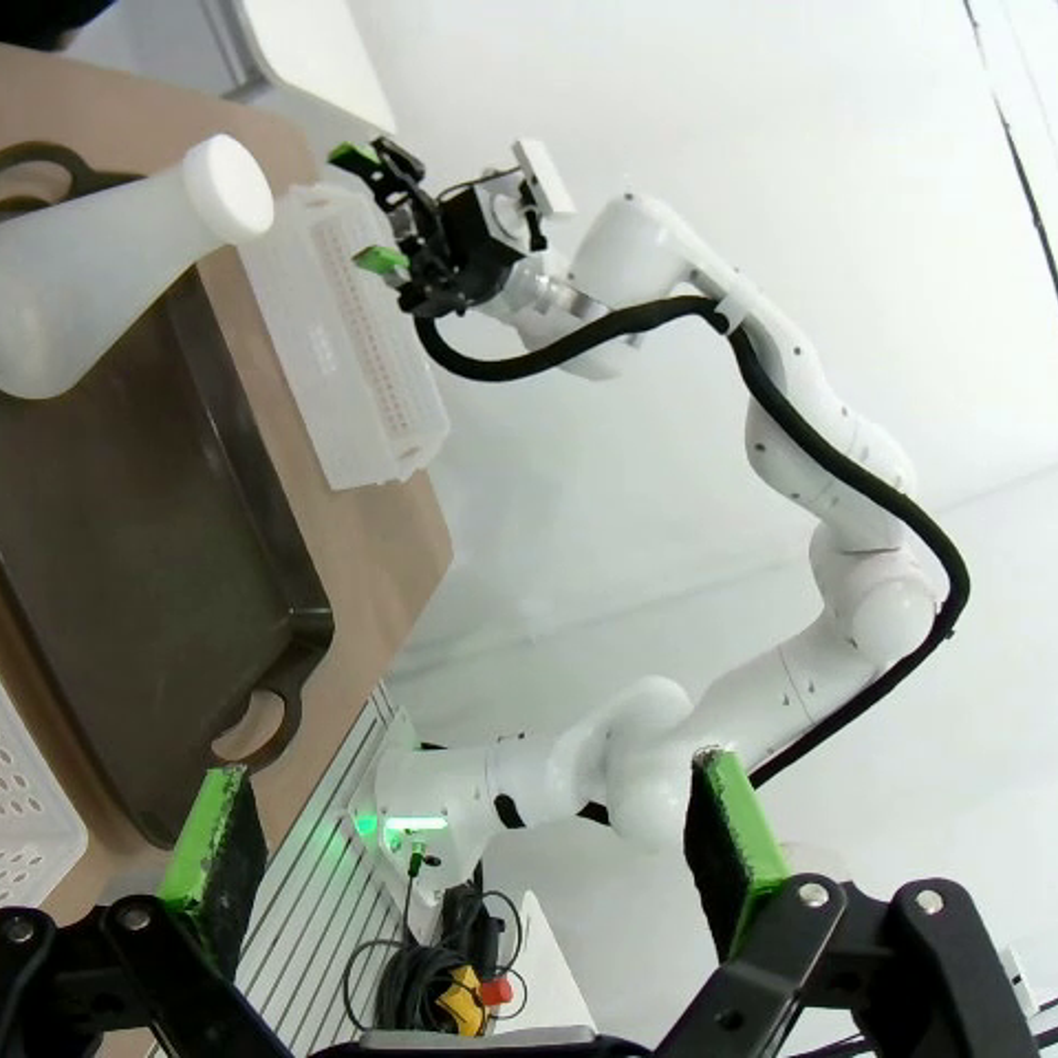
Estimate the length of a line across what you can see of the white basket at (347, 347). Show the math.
True size ≈ 28.1 cm
Edge pixels: (295, 188), (401, 480)
Apparent size = √((401 − 295)² + (480 − 188)²) = 311 px
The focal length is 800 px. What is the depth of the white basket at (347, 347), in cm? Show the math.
Distance = focal length × true size / apparent size = 800 × 28.1 / 311 = 72.3 cm
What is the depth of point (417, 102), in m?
1.44
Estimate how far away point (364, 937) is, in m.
0.89
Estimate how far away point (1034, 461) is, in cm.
138.5
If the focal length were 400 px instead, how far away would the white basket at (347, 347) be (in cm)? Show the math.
Distance = focal length × true size / apparent size = 400 × 28.1 / 311 = 36.1 cm
